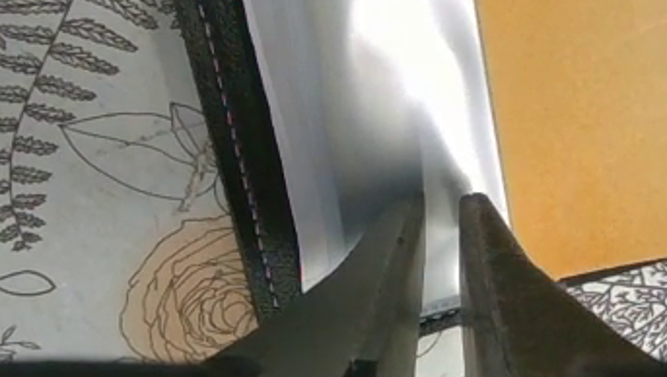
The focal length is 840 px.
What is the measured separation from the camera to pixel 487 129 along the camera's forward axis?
5.88 inches

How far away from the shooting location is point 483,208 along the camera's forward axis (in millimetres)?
133

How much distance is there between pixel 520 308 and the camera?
0.09 meters

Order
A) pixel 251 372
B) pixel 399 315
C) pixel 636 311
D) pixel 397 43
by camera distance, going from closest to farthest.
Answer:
pixel 251 372, pixel 399 315, pixel 397 43, pixel 636 311

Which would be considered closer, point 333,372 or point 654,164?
point 333,372

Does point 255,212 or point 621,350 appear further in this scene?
point 255,212

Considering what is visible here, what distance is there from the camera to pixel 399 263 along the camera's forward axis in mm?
114

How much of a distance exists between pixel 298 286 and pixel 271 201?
1.7 centimetres

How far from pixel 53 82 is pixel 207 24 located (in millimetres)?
26

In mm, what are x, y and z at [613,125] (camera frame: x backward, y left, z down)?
(-146, -51, -11)

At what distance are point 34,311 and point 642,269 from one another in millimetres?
114

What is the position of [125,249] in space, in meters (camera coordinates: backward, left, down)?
(-0.150, 0.034, 0.010)

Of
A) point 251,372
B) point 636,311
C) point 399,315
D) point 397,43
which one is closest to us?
point 251,372

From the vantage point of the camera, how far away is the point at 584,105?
0.14 m

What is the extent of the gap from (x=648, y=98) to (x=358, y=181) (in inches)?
2.12

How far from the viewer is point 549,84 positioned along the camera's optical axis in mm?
144

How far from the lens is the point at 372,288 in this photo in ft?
0.33

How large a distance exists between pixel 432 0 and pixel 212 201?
0.05 m

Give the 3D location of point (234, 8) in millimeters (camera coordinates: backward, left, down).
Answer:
(-135, 15, -29)

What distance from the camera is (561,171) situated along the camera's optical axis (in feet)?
0.49

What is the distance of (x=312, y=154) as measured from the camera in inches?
5.74

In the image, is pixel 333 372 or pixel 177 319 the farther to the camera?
pixel 177 319

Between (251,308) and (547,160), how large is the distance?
59mm
